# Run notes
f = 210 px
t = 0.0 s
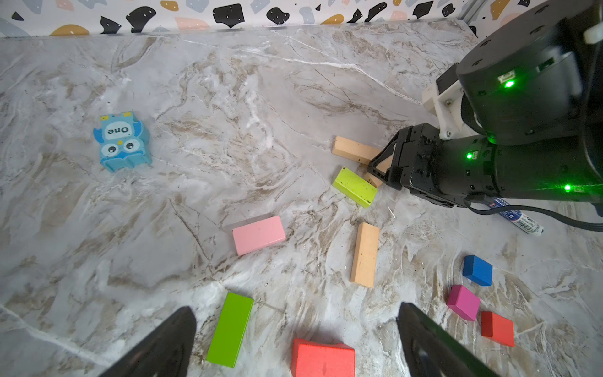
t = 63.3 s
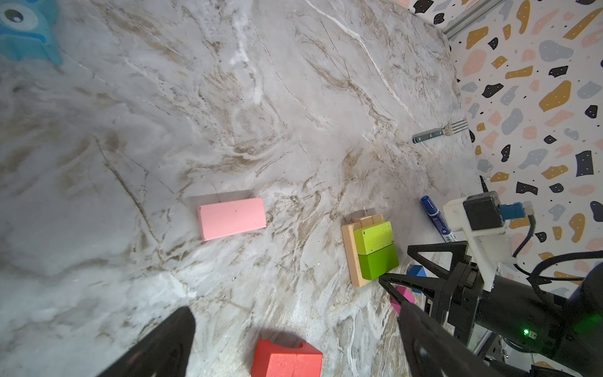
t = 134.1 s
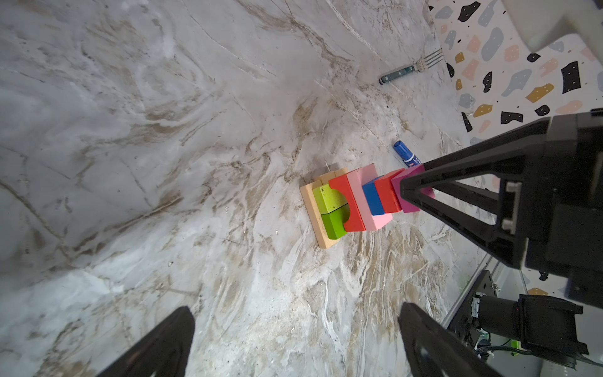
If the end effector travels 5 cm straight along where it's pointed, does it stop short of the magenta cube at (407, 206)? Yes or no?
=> yes
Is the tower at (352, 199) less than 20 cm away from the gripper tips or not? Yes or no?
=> yes
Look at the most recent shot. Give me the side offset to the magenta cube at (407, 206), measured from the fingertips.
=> I need to move sideways to line up with the magenta cube at (407, 206), and the move is 9.3 cm right.
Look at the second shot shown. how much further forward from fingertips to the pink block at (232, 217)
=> The forward offset of the pink block at (232, 217) from the gripper's fingertips along the gripper's pointing direction is 11.0 cm.
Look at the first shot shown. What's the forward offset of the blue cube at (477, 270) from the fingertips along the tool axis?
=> Moving straight along its axis, the tool tip reaches the level of the blue cube at (477, 270) after 15.7 cm.
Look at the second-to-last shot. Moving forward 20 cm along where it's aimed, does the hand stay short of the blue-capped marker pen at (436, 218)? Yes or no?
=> yes
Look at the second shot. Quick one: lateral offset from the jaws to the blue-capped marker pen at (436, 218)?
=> The left/right displacement of the blue-capped marker pen at (436, 218) relative to the tool tip is 26.5 cm right.
